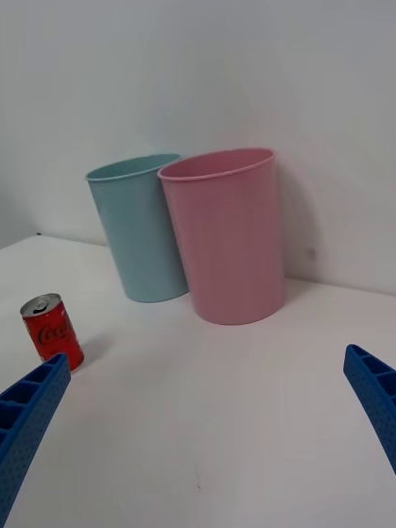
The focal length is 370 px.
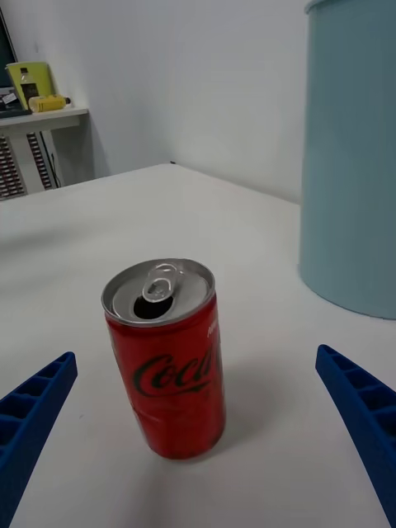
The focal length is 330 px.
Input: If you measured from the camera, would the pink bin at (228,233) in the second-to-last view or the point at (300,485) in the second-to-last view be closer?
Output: That would be the point at (300,485) in the second-to-last view.
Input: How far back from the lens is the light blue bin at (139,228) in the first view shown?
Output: It's roughly 57.8 centimeters from the lens.
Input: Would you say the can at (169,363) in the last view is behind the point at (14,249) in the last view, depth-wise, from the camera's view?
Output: nope
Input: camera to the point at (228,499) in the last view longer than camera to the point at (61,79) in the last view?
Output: nope
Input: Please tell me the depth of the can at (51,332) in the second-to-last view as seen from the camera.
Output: Depth: 47.6 centimeters.
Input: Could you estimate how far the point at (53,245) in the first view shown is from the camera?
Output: The camera is 101.9 centimeters from the point at (53,245) in the first view shown.
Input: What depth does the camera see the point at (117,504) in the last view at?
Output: It's about 16.5 centimeters away.
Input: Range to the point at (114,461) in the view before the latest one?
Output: I'd estimate 37.3 centimeters.
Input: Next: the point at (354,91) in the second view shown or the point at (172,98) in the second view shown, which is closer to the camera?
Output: It's the point at (354,91) in the second view shown.
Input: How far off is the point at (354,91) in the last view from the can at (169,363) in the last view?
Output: I get 20.0 centimeters.
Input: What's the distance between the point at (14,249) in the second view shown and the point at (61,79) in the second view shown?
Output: I get 147.8 centimeters.
